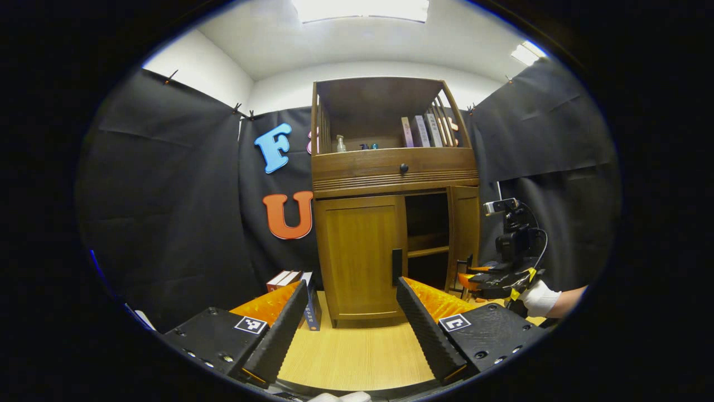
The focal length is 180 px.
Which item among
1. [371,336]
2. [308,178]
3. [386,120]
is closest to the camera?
[371,336]

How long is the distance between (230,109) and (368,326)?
4.967ft

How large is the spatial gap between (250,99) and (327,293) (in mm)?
1915

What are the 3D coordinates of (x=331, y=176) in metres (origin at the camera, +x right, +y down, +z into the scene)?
(-0.070, -0.082, 0.504)

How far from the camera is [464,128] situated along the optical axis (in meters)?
0.502

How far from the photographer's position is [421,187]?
49.1 centimetres

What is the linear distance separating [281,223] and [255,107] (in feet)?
4.126

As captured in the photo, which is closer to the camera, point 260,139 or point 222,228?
point 222,228

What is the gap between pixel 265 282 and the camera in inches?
34.99

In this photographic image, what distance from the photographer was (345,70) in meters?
1.219

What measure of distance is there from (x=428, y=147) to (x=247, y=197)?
0.935m

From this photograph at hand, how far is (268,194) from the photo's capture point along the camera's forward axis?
0.932 meters

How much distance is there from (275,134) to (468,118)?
1427 mm

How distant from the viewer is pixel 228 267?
67.7cm

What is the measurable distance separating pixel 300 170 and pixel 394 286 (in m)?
0.807

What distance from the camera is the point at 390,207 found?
1.633ft

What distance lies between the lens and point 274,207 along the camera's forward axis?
0.920m

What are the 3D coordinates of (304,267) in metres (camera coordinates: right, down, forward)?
(-0.293, 0.419, 0.921)

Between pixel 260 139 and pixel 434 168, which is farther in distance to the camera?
pixel 260 139

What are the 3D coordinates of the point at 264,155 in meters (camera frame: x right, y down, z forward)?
(-0.549, -0.317, 0.942)

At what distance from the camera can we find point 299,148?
96.7 cm

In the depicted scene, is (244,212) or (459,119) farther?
(244,212)

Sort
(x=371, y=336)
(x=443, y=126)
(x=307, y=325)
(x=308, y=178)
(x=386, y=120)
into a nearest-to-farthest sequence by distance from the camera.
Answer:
(x=371, y=336)
(x=307, y=325)
(x=443, y=126)
(x=386, y=120)
(x=308, y=178)
